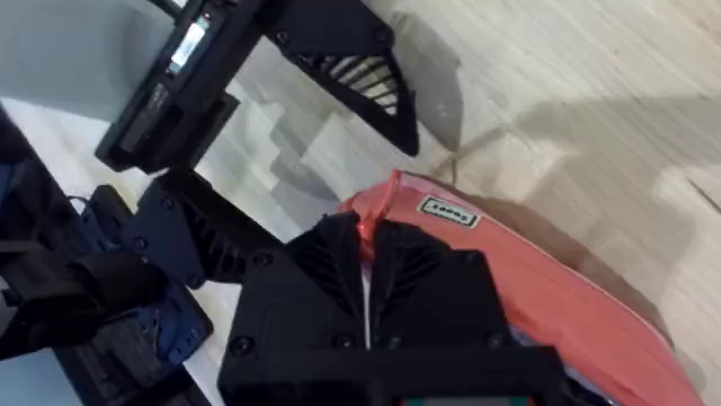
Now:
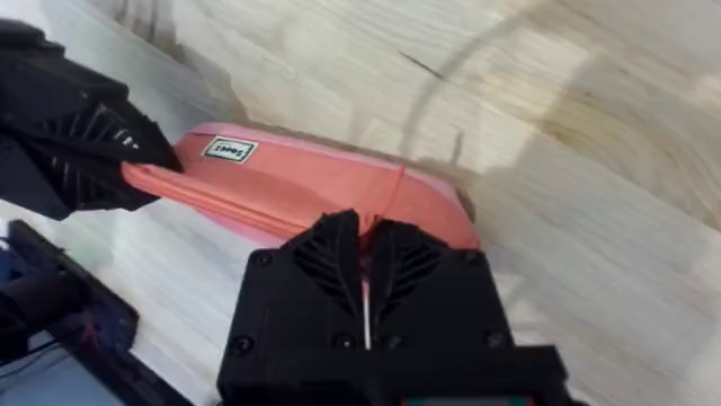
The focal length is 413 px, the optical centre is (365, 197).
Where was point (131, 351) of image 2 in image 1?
[185, 363]
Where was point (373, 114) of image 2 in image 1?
[622, 229]
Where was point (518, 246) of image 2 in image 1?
out of view
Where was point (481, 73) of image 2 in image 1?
out of view
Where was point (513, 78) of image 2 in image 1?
out of view
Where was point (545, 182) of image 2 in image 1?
out of view
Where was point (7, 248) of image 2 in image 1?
[81, 209]
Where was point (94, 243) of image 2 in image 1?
hidden
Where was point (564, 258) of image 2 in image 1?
out of view
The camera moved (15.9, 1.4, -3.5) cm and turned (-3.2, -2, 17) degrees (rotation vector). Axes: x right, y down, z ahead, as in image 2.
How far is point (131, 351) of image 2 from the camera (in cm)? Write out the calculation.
Same point in image 1: (185, 363)
Lens distortion: small
Corrected for the turn = (185, 363) rotated by (3.2, 2, -17) degrees = (256, 377)
Shift in x = 256 - 131 = 125 px
Pixels from centre = 256 - 365 = -109 px
Depth = (focal length × move right - pixels from centre × move ahead) / shift = (413 × 15.9 - (-109) × (-3.5)) / 125 = (6566.7 - 381.5) / 125 = 6185.2 / 125 = 49.5 cm
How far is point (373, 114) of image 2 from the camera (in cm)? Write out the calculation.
Same point in image 1: (622, 229)
Lens distortion: small
Corrected for the turn = (622, 229) rotated by (3.2, 2, -17) degrees = (638, 126)
Shift in x = 638 - 373 = 265 px
Pixels from centre = 638 - 365 = 273 px
Depth = (focal length × move right - pixels from centre × move ahead) / shift = (413 × 15.9 - 273 × (-3.5)) / 265 = (6566.7 - (-955.5)) / 265 = 7522.2 / 265 = 28.4 cm
